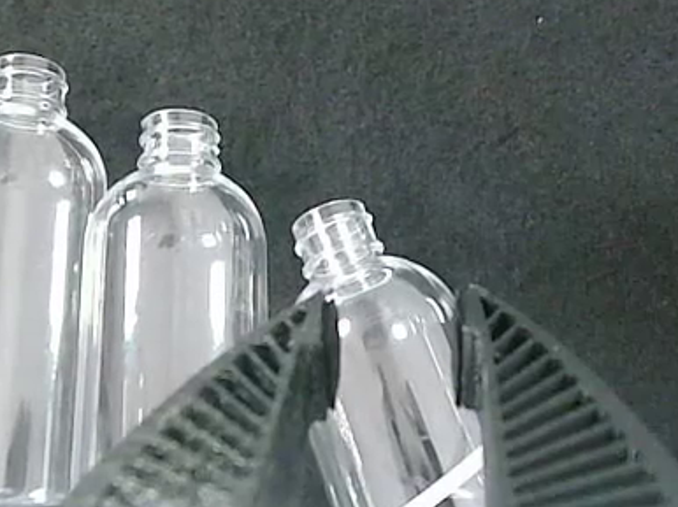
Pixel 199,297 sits 17.2 cm from the camera.
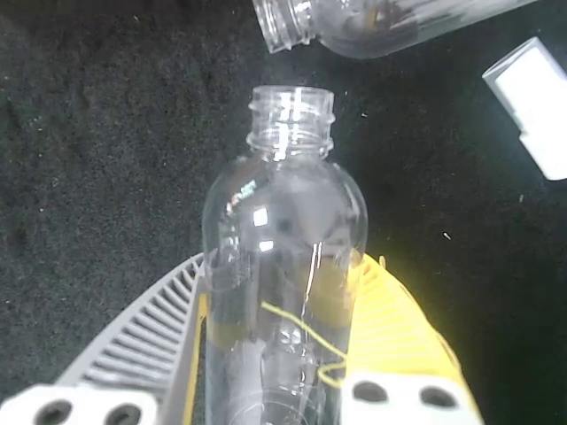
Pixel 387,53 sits 13.5 cm from the camera.
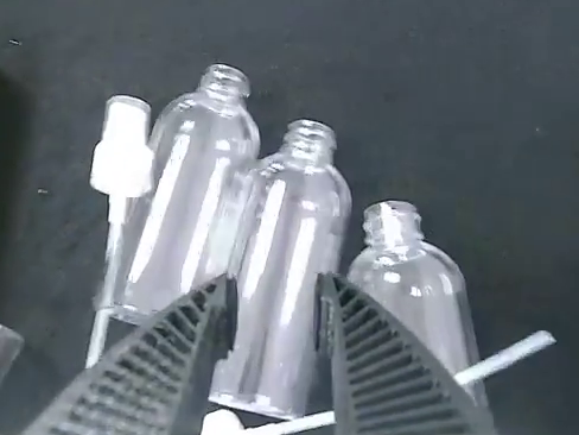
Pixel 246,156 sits 20.8 cm from the camera.
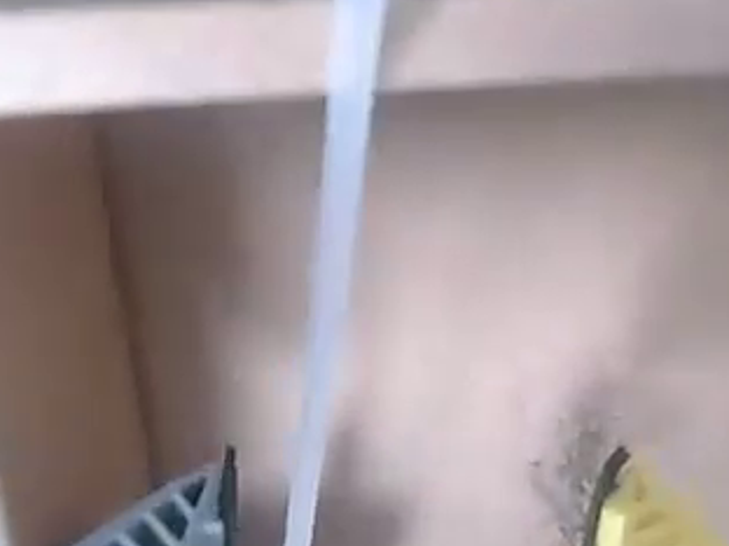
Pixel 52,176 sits 11.5 cm from the camera.
